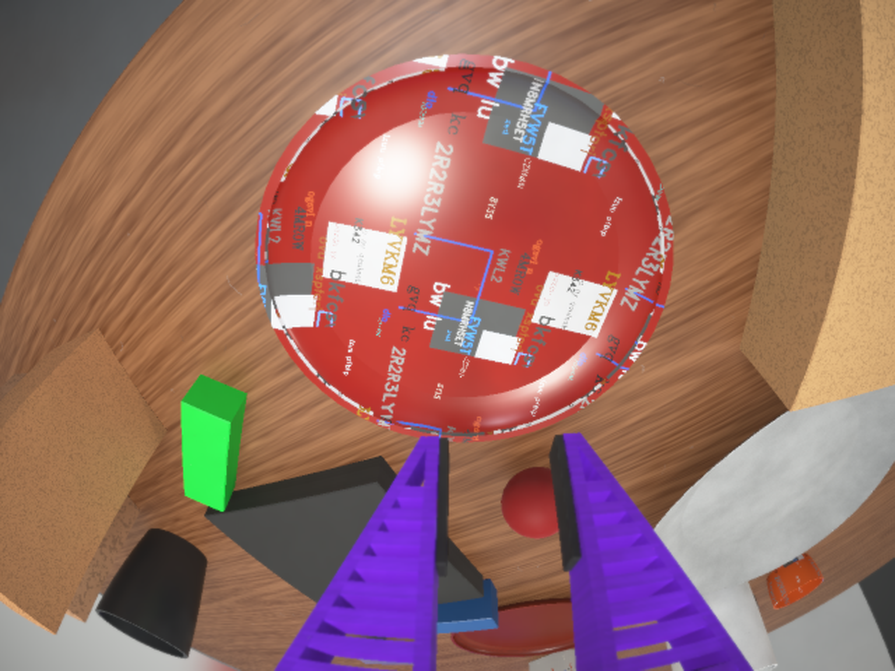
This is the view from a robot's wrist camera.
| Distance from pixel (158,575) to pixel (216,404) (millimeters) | 229 |
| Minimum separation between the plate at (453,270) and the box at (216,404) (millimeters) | 50 |
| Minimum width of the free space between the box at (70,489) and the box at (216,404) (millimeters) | 24 |
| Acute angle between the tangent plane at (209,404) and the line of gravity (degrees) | 1 |
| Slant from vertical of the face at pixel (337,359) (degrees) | 63 |
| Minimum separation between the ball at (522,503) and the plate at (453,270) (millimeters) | 30 |
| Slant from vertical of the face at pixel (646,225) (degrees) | 57 |
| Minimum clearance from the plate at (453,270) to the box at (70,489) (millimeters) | 130 |
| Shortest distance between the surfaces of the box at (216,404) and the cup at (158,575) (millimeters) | 131 |
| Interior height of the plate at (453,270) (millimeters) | 11 |
